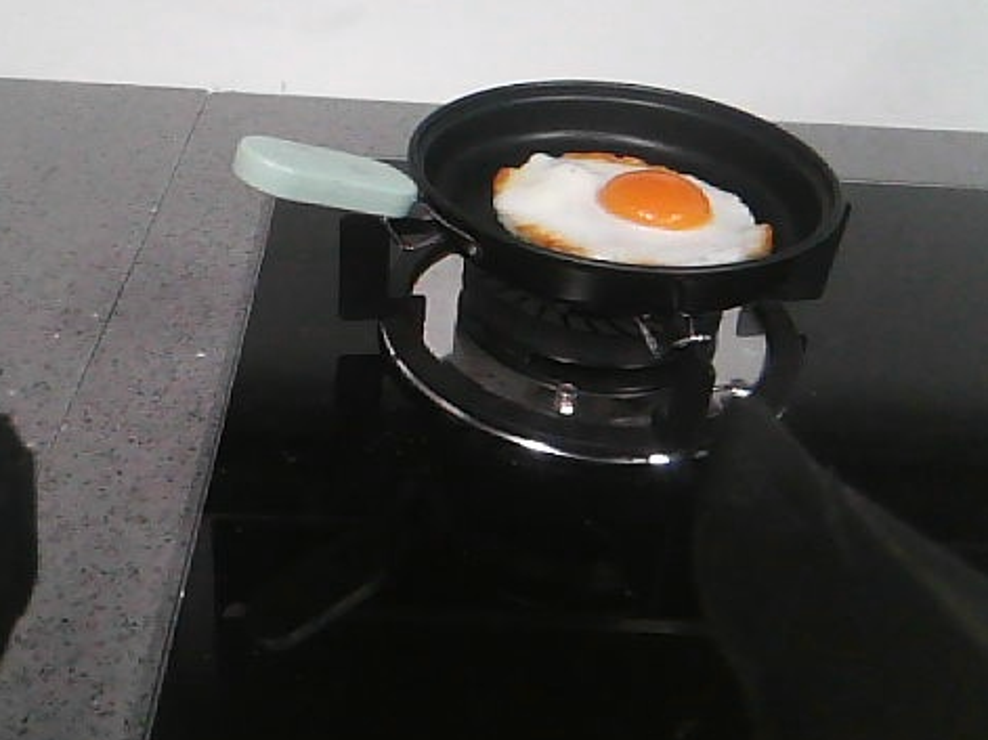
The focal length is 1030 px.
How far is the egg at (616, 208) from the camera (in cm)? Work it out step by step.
Physical size ≈ 10.7 cm
Edge pixels: (494, 188), (770, 234)
Apparent size = √((770 − 494)² + (234 − 188)²) = 280 px
Depth = focal length × physical size / apparent size = 1030 × 10.7 / 280 = 39.4 cm
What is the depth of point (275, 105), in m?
0.670
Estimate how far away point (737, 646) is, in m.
0.098
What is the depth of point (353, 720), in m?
0.285
